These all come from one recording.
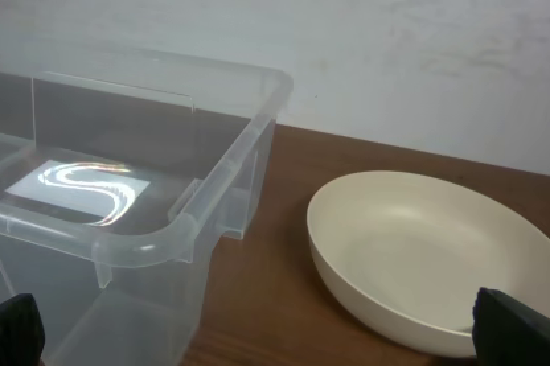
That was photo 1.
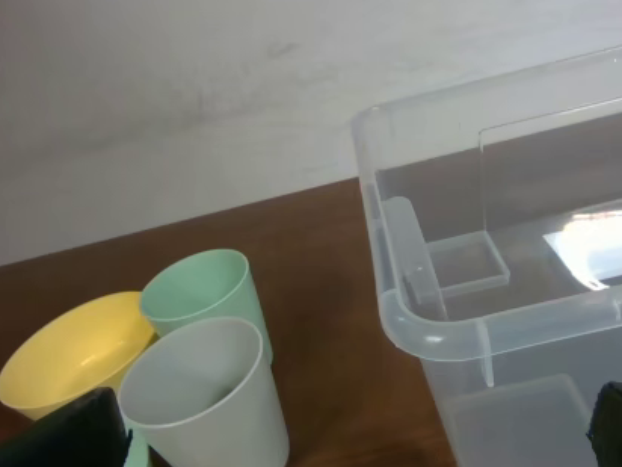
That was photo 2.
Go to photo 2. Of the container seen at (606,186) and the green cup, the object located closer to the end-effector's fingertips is the green cup.
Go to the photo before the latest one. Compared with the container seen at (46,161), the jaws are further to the right in the image.
